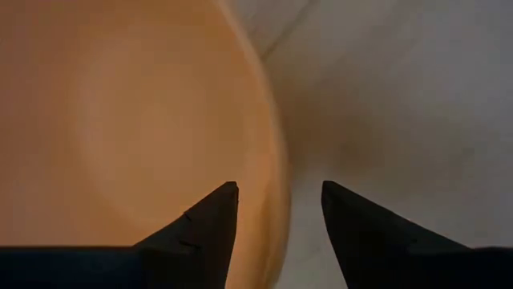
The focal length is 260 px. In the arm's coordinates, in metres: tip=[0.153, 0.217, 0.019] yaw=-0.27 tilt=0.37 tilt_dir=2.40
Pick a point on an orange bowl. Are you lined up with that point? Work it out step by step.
Orange bowl: at (121, 120)
Going straight down, the gripper lands at: (294, 175)
Gap right in the image ≈ -0.102 m
Gap up in the image ≈ 0.027 m
Image right, in the arm's axes = (cos(yaw), sin(yaw)) = (cos(-0.27), sin(-0.27)) = (0.964, -0.267)
Image up, in the arm's axes = (-sin(yaw), cos(yaw)) = (0.267, 0.964)
Move = gap right · image right + gap up · image up = -0.102 · (0.964, -0.267) + 0.027 · (0.267, 0.964) = (-0.091, 0.053) m
New position = tip + move = (0.153, 0.217) + (-0.091, 0.053) = (0.062, 0.270) m
Length of the move = √((-0.091)² + 0.053²) = 0.105 m
Lined up (within 0.02 m)? 0.105 ≥ 0.02, so no
